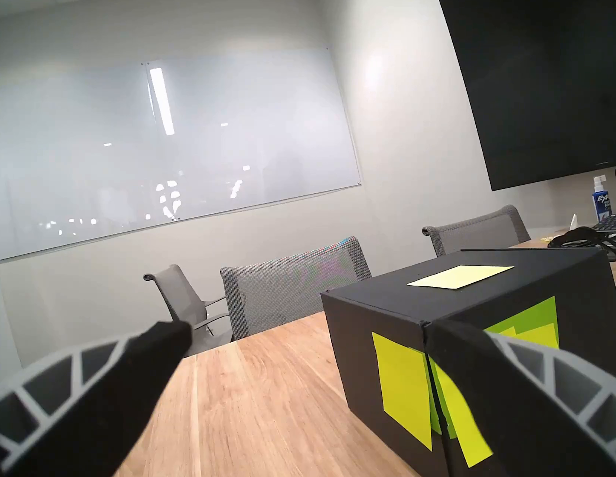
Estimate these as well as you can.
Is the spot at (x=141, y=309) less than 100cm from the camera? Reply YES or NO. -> NO.
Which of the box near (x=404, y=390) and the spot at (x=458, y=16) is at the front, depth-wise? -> The box near (x=404, y=390).
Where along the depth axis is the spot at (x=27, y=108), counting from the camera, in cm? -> Roughly 227.7cm.
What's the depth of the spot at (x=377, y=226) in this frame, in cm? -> Roughly 286.1cm.
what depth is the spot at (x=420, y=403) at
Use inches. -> Roughly 10.3in.
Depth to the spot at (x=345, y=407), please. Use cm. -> Roughly 45.5cm.
